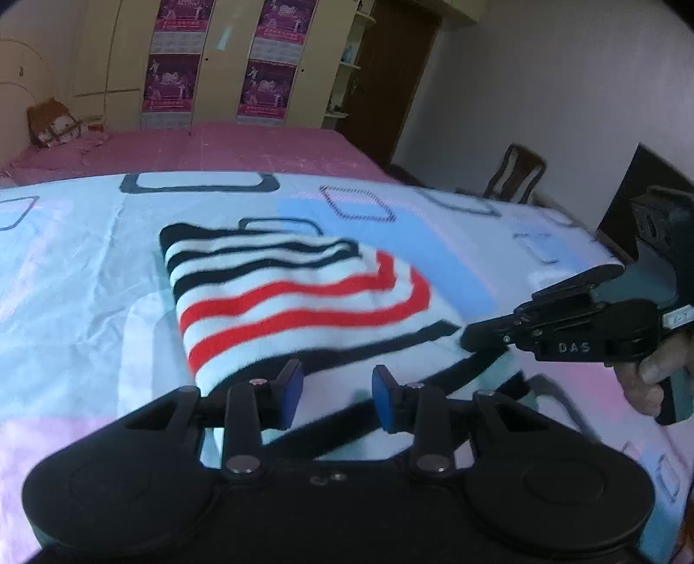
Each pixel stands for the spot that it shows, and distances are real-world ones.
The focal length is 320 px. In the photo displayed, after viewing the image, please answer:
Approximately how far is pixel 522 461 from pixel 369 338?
161mm

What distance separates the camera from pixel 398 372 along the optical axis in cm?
19.7

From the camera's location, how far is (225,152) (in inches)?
47.48

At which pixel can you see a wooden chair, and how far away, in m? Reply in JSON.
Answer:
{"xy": [516, 174], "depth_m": 2.174}

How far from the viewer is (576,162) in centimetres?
168.4

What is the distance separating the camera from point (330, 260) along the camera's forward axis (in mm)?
283

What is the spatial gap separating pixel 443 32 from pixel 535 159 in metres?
1.833

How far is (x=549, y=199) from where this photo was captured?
1953 millimetres

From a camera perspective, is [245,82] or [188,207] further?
[245,82]

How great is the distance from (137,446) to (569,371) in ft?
1.383

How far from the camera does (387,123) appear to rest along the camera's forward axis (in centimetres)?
309.9

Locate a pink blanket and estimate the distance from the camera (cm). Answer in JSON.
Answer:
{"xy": [226, 148], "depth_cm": 126.2}

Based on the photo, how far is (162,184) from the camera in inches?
15.56

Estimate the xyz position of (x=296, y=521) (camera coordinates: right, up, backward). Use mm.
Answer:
(-7, -39, -45)

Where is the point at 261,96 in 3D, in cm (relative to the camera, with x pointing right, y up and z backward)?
(-58.4, 147.5, -204.3)

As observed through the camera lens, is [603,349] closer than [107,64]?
Yes

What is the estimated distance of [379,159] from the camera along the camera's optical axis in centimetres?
338.3

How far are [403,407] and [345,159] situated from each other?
156.6 centimetres

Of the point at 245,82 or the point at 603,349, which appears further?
the point at 245,82
